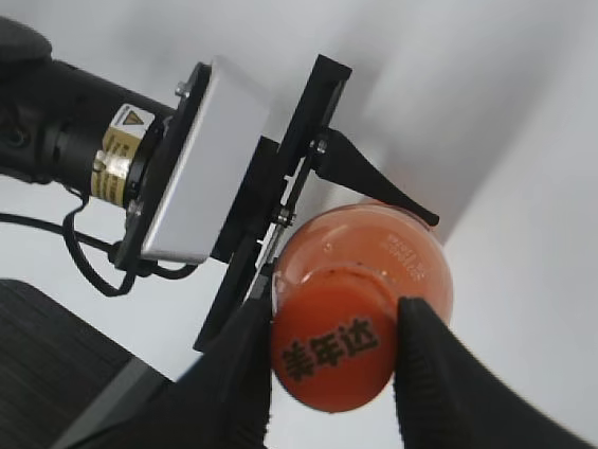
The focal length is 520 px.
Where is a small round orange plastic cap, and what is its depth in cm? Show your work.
Pixel: (334, 337)
Edges: (333, 270), (333, 411)
Size in the image = 411 - 270 = 141 px
Physical size ~ 3.2 cm
Distance = focal length * physical size / size in the image = 520 * 3.2 / 141 = 11.8 cm
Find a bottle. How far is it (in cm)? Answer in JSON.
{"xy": [351, 363], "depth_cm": 11.4}
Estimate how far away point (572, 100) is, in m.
0.322
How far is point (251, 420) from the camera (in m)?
0.091
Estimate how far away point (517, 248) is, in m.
0.337
